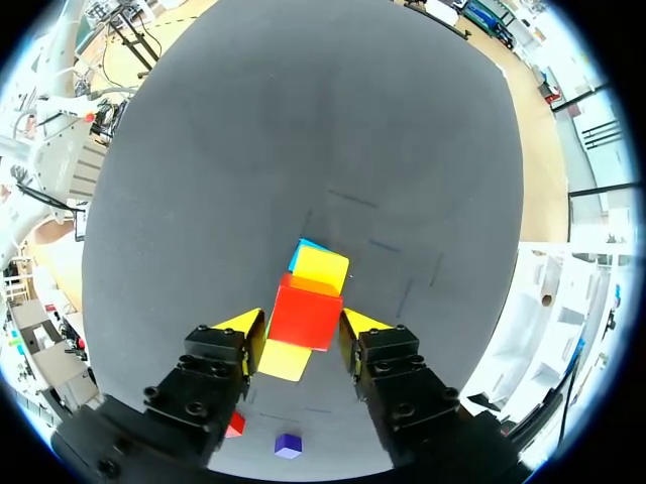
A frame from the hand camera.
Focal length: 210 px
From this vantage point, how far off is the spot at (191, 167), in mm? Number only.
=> 204
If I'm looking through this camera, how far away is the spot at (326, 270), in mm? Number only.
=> 123
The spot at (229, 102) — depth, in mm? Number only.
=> 205
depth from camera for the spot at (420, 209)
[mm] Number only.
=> 215
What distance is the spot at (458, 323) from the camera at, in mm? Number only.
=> 218
